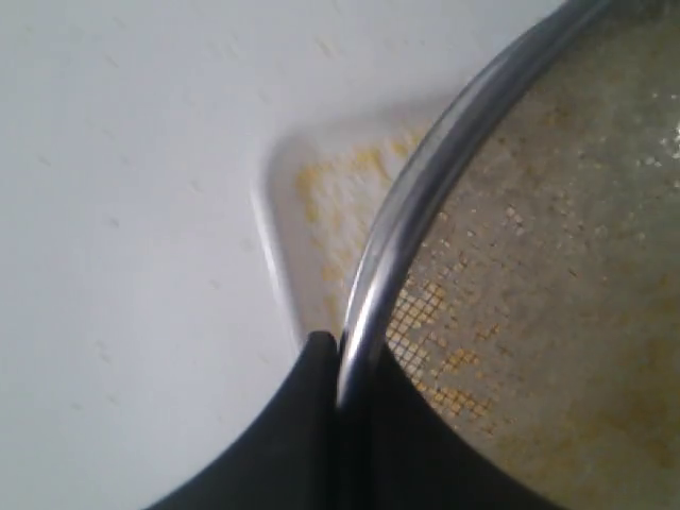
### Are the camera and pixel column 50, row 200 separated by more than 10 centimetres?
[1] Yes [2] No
1

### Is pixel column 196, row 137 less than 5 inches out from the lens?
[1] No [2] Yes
1

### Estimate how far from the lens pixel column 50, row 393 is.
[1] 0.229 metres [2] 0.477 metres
1

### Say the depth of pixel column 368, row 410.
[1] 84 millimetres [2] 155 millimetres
1

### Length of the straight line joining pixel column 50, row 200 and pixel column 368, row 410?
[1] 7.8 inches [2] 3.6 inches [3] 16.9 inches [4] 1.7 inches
1

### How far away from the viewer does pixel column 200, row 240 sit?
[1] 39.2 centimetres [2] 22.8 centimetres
2

